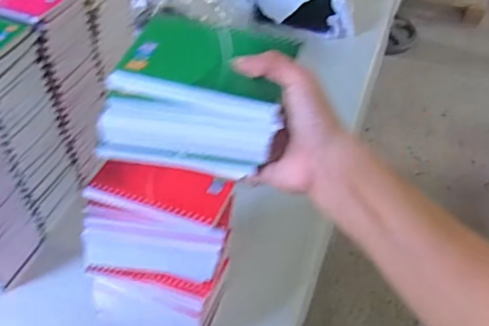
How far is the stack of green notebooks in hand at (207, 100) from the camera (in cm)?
42.8
